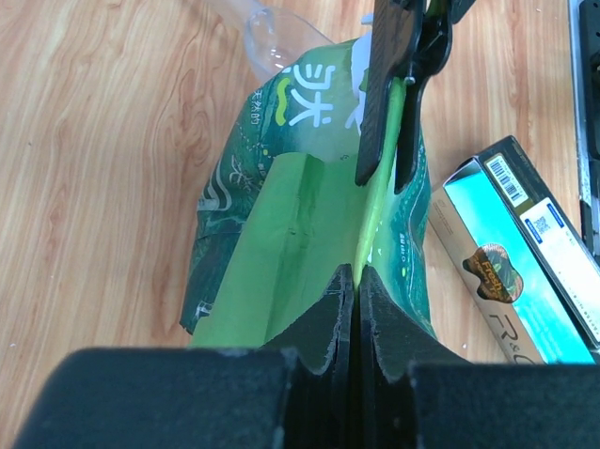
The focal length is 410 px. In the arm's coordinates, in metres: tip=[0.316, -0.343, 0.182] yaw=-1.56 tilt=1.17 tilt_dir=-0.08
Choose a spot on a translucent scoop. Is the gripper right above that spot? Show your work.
Translucent scoop: pixel (278, 36)
Where the gripper would land: (356, 275)
Offset right in the image ≈ -0.038 m
Offset up in the image ≈ 0.213 m
Image right, in the arm's axes = (cos(yaw), sin(yaw)) = (cos(-1.56), sin(-1.56)) = (0.011, -1.000)
Image up, in the arm's axes = (-sin(yaw), cos(yaw)) = (1.000, 0.011)
Move = offset right * image right + offset up * image up = -0.038 * (0.011, -1.000) + 0.213 * (1.000, 0.011) = (0.213, 0.040) m
Goal = tip + move = (0.316, -0.343) + (0.213, 0.040) = (0.529, -0.303) m
Length of the move = sqrt(0.213^2 + 0.040^2) = 0.217 m
Lined up (within 0.02 m)? 0.217 >= 0.02, so no
